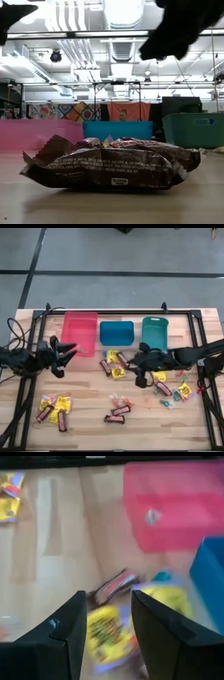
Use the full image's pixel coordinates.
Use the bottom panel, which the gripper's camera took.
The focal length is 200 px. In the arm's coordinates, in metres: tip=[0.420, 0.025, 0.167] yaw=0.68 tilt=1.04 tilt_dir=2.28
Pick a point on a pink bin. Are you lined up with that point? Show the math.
Pink bin: at (195, 512)
Spot straight below the gripper: (109, 672)
Error right in the image ≈ 0.194 m
Error up in the image ≈ 0.305 m
Image right, in the arm's axes = (cos(yaw), sin(yaw)) = (cos(0.68), sin(0.68)) = (0.778, 0.629)
Image up, in the arm's axes = (-sin(yaw), cos(yaw)) = (-0.629, 0.778)
Move = error right × image right + error up × image up = 0.194 × (0.778, 0.629) + 0.305 × (-0.629, 0.778) = (-0.041, 0.359) m
New position = tip + move = (0.420, 0.025) + (-0.041, 0.359) = (0.379, 0.384) m
Length of the move = √((-0.041)² + 0.359²) = 0.361 m
Lined up (within 0.02 m)? 0.361 ≥ 0.02, so no
